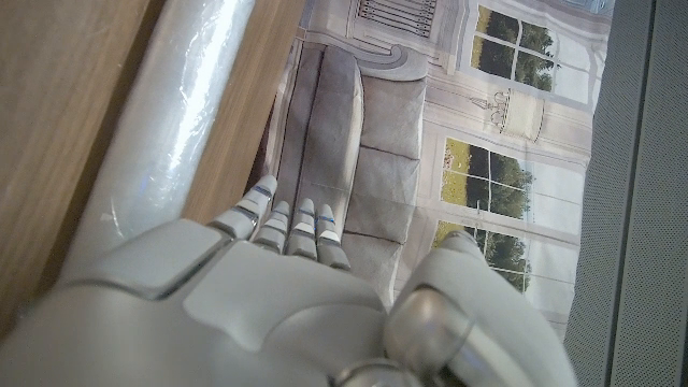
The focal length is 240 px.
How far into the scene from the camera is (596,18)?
2.248 feet

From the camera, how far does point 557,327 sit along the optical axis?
61.9 centimetres

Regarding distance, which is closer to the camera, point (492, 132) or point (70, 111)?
point (70, 111)

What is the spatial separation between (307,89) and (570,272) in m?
0.78

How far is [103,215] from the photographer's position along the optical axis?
12.8cm

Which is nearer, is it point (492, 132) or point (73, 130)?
point (73, 130)

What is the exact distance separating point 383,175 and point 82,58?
1.547ft

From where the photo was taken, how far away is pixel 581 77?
66.7 cm

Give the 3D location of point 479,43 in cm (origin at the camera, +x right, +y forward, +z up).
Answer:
(34.4, 61.6, 37.7)

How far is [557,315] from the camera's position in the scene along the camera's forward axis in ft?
2.02

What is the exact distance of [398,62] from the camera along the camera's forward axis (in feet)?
1.90

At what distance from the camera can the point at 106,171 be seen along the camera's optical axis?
130 mm

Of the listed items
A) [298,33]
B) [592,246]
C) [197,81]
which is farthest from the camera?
[592,246]

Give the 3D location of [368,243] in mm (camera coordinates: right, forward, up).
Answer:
(50, 562, -91)

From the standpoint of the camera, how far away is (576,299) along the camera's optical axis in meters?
1.13

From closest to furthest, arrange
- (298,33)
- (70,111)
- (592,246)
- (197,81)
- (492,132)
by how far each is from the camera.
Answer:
1. (70,111)
2. (197,81)
3. (298,33)
4. (492,132)
5. (592,246)

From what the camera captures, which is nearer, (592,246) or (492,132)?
(492,132)

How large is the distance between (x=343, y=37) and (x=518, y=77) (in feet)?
1.56

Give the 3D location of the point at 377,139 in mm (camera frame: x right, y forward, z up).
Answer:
(70, 541, 131)

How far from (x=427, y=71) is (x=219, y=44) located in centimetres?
56.1

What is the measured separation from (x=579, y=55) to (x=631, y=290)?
92.9 centimetres

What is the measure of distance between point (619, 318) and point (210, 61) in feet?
5.16

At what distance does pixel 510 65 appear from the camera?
63.1 cm
